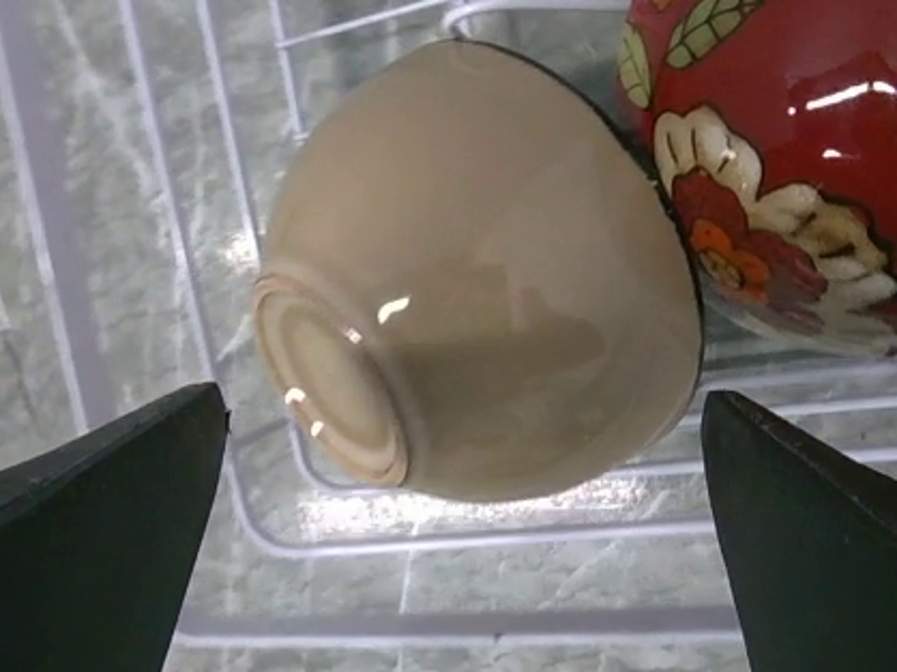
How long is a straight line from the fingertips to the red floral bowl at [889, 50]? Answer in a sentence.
The straight-line distance between the gripper tips and the red floral bowl at [889, 50] is 9.0 cm.

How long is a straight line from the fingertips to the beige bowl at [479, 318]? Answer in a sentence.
The straight-line distance between the gripper tips and the beige bowl at [479, 318] is 1.8 cm.

